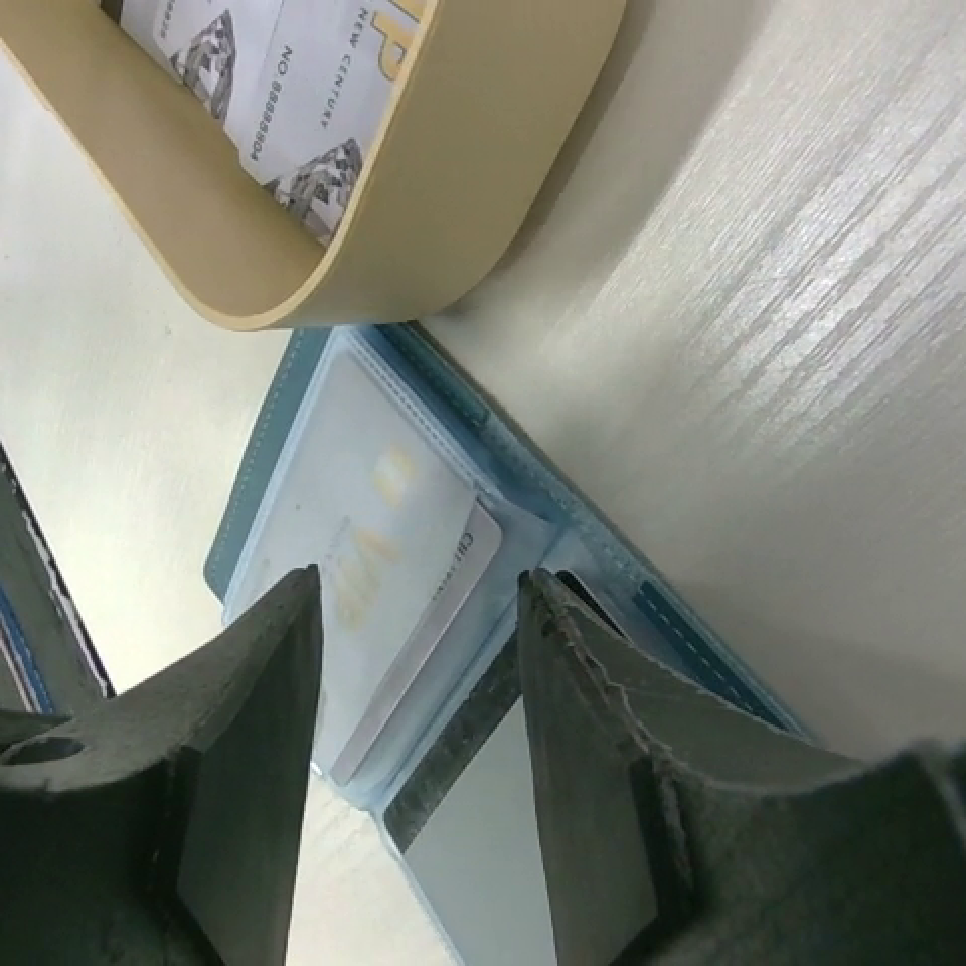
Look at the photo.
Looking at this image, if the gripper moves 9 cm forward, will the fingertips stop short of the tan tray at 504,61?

no

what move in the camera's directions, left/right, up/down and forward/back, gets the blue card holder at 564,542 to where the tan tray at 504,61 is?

1.3 cm left, 6.7 cm up and 3.1 cm back

